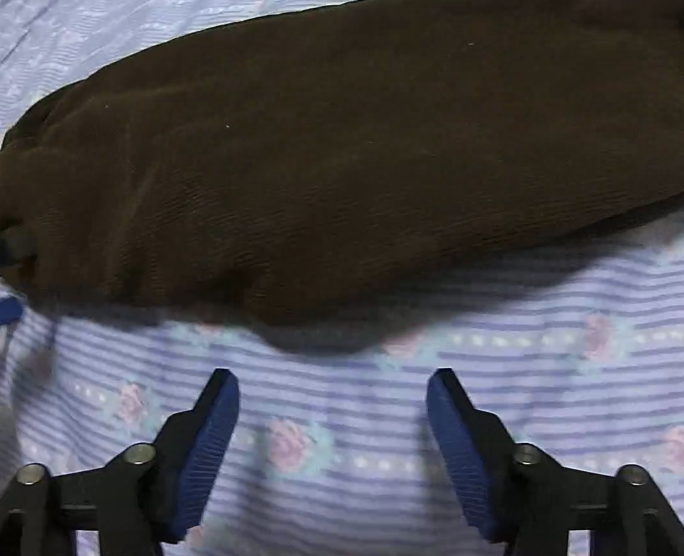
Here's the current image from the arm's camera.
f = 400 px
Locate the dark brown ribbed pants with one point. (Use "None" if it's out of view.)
(379,134)

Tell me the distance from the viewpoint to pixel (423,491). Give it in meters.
0.130 m

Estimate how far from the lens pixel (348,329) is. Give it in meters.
0.159 m

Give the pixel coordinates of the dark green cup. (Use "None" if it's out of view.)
None

